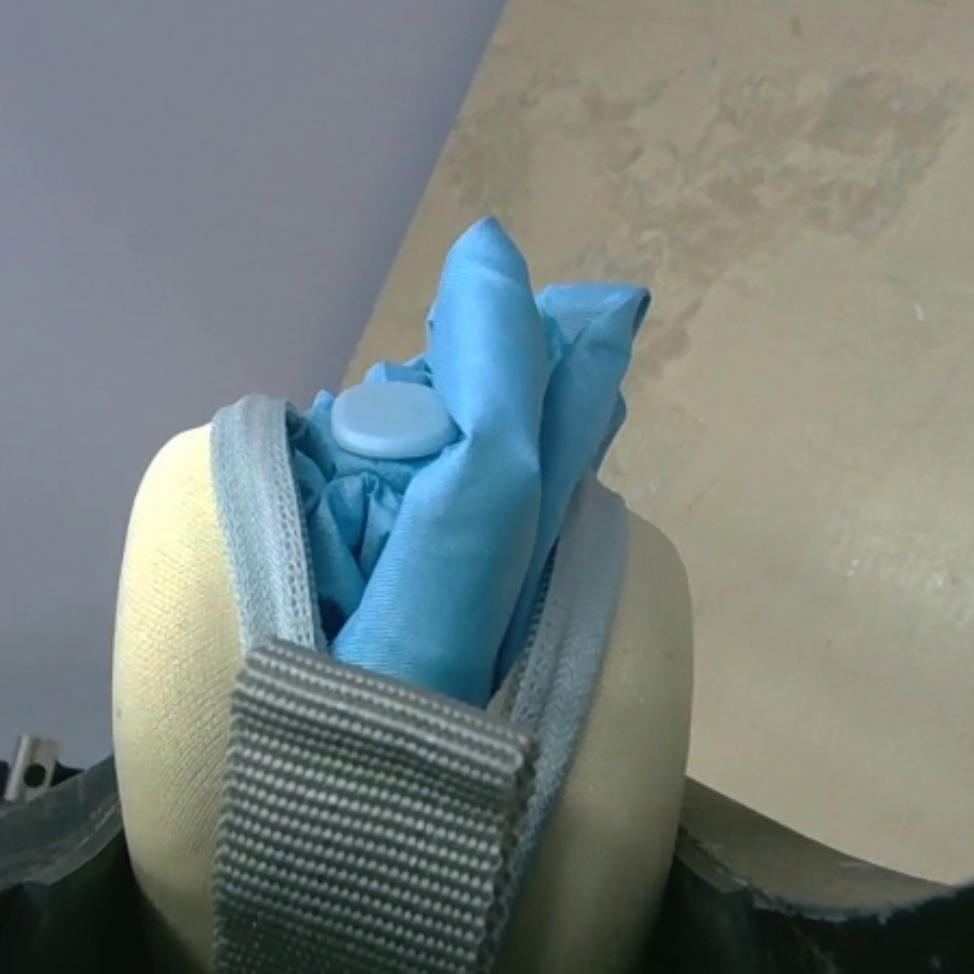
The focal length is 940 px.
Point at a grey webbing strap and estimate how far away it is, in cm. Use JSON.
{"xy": [377, 782], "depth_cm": 7.7}
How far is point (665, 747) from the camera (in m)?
0.09
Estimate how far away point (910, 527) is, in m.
0.40
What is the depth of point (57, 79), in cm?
61.2
